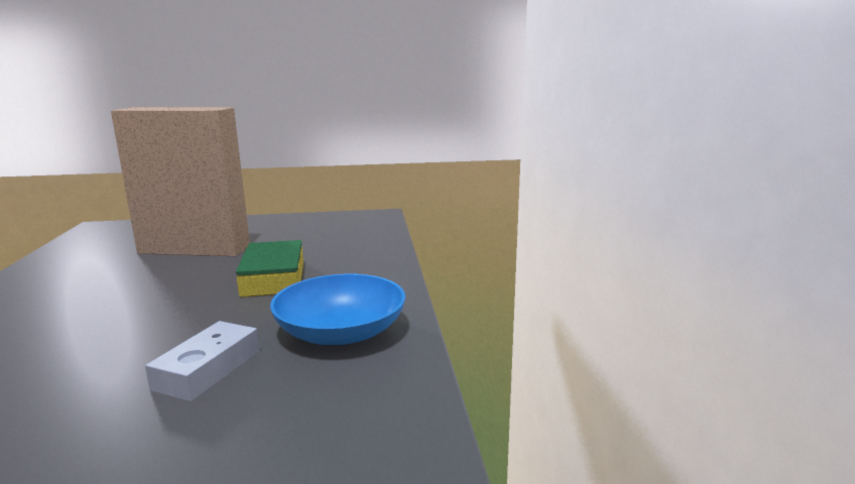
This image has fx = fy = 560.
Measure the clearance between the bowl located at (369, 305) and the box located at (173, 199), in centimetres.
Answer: around 20.9 cm
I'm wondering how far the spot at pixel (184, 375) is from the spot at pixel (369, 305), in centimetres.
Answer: around 19.5 cm
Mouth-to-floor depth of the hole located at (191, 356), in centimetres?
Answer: around 0.4 cm
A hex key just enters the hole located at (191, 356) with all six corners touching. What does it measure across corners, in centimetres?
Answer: around 2.1 cm
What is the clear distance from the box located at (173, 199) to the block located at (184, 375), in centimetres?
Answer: around 24.4 cm
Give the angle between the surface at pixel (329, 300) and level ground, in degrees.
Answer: around 38°
